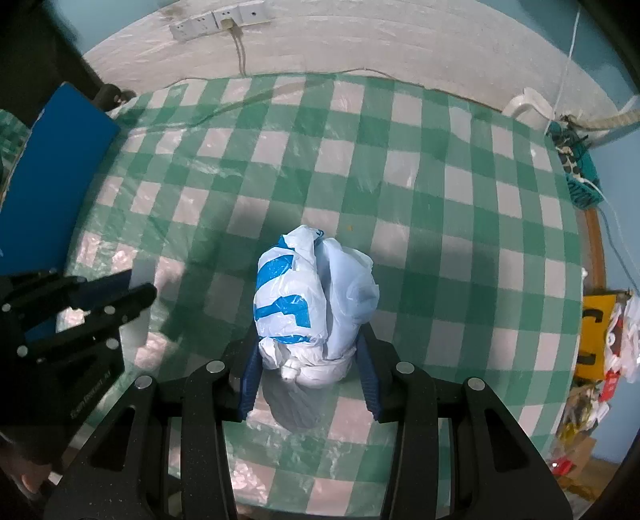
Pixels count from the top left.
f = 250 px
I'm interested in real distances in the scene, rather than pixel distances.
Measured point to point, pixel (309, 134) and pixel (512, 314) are twenty-four centimetres apart.
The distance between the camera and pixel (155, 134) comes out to twenty-one centimetres.
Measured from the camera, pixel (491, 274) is seventeen centimetres away.
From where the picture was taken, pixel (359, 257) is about ten centimetres away.
